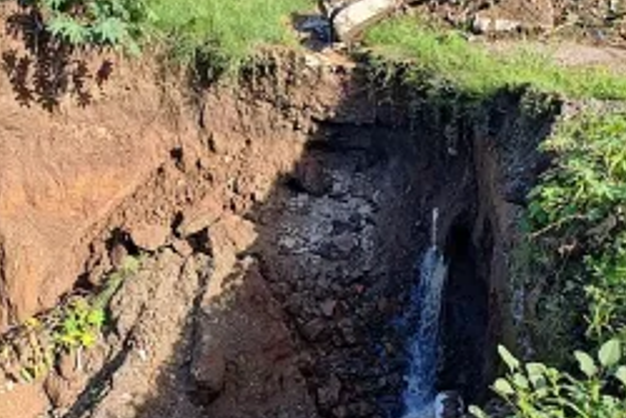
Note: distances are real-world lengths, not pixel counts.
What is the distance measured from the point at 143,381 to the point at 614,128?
3594 mm

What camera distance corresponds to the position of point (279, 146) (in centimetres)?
609

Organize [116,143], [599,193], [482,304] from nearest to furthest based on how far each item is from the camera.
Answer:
1. [599,193]
2. [482,304]
3. [116,143]

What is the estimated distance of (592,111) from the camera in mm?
4675

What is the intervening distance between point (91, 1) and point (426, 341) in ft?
11.7

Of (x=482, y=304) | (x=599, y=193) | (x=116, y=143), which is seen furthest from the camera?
(x=116, y=143)

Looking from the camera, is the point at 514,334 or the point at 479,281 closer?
the point at 514,334

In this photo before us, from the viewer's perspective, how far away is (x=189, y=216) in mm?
5951

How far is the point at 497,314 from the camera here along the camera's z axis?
444cm

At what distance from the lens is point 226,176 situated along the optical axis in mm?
6107

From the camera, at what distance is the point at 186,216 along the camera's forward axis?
235 inches

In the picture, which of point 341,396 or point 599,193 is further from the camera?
point 341,396

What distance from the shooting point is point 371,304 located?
5738 millimetres

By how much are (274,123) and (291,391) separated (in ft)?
7.34

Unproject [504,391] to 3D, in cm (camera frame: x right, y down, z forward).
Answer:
(64, 62, 237)

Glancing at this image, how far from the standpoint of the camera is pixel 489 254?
4.92m

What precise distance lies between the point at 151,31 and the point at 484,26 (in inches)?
123

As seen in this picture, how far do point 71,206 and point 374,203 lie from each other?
257cm

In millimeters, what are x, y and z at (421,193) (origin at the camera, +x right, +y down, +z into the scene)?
(875, -101, 5879)

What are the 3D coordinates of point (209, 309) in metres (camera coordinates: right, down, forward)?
(-0.81, 0.78, 5.41)

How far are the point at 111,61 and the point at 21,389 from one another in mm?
2701

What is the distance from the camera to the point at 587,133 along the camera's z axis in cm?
431
